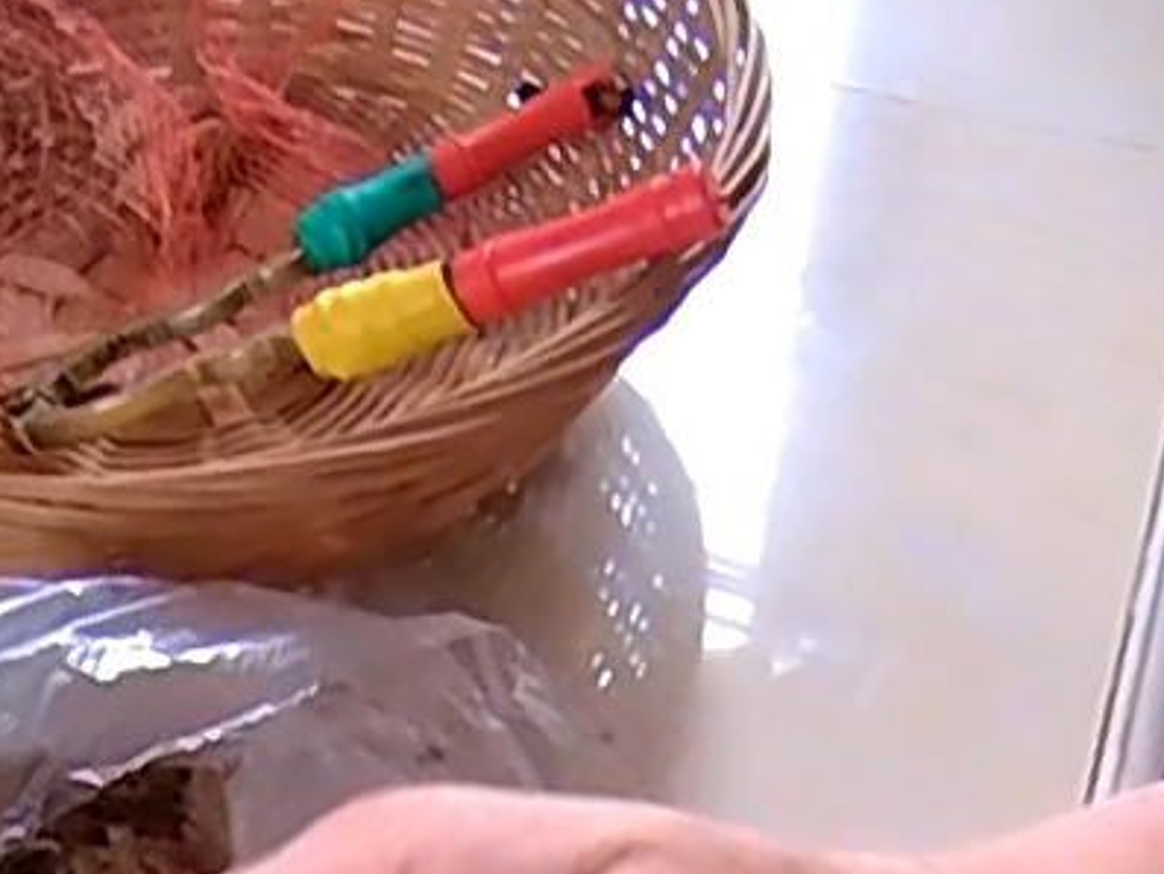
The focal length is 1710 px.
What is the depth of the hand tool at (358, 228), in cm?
40.0
